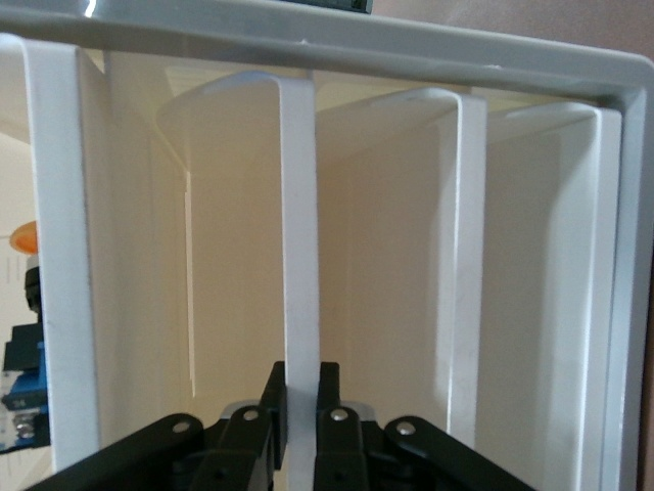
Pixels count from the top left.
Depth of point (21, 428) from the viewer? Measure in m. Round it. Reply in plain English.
Depth: 0.12 m.
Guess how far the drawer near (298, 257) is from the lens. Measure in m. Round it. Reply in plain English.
Estimated at 0.13 m.
